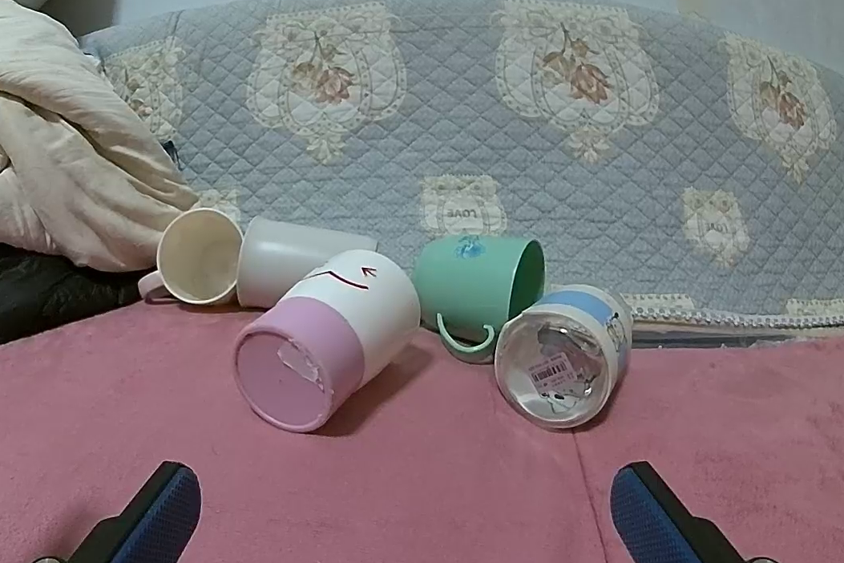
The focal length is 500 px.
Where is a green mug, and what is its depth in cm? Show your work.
Location: (481, 279)
Endpoints: (478, 234), (478, 362)
Size in pixels = 362 - 234 = 128 px
True size ~ 10.2 cm
Distance from the camera = focal length * true size / size in pixels = 500 * 10.2 / 128 = 39.8 cm
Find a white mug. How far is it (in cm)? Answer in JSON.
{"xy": [200, 255], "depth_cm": 40.4}
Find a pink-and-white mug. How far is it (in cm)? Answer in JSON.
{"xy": [329, 335], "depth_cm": 24.7}
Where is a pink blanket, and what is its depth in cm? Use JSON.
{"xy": [809, 463], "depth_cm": 21.4}
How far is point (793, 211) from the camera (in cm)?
45.8
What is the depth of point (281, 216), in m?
0.533
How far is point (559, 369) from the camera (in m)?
0.309
